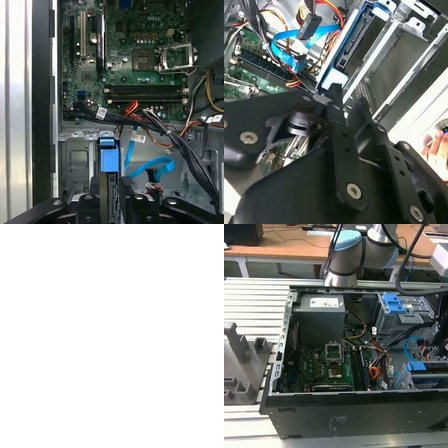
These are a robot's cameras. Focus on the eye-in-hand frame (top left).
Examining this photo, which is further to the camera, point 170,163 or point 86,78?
point 86,78

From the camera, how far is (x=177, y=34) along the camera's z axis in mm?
374

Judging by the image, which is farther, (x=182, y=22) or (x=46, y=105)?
(x=182, y=22)

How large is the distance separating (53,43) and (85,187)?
0.902ft

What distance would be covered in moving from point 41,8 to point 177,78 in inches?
10.79

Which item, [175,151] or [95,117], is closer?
[95,117]

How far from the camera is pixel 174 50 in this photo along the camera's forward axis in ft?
1.226

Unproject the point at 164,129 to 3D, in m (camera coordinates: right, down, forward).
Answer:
(0.084, 0.028, 0.302)

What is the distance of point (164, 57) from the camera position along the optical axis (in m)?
0.364

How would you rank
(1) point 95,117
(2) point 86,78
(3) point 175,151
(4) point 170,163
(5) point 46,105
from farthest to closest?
(3) point 175,151
(2) point 86,78
(1) point 95,117
(4) point 170,163
(5) point 46,105

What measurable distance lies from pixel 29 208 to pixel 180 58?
0.425 m

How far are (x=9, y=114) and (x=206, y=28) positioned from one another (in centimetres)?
39.7

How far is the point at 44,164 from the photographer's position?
0.194m

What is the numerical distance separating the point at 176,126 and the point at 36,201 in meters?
0.286

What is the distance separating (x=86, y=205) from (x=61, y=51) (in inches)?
12.60

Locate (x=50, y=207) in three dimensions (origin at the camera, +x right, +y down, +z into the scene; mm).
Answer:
(-33, 51, 96)

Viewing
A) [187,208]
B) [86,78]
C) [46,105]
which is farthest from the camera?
[86,78]

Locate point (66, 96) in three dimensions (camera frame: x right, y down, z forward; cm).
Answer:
(-8.7, -3.0, 34.9)

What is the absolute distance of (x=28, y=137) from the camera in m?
0.361

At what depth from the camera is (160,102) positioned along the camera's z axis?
0.362 m

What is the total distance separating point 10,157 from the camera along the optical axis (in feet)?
1.171

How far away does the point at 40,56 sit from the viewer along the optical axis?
0.196 metres

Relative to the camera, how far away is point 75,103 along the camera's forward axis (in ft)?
1.046
